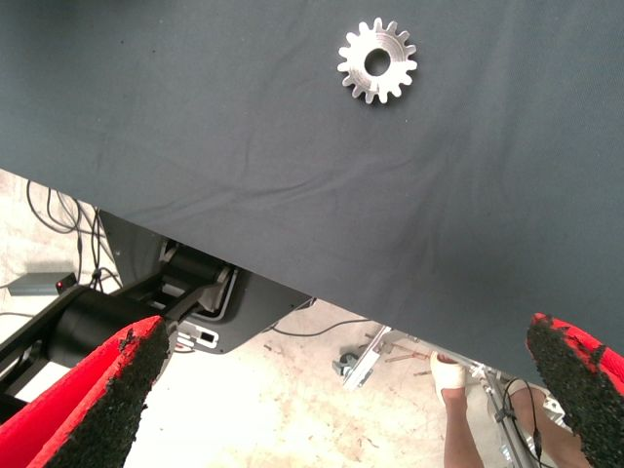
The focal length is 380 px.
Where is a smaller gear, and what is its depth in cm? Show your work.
Location: (377, 38)
Edges: (354, 33), (400, 88)
Apparent span = √((400 − 354)² + (88 − 33)²) = 72 px
Actual span ≈ 4.7 cm
Distance = focal length × actual span ÷ apparent span = 380 × 4.7 ÷ 72 = 24.8 cm
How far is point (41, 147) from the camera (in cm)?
31.7
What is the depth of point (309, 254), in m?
0.326
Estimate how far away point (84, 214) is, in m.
1.410
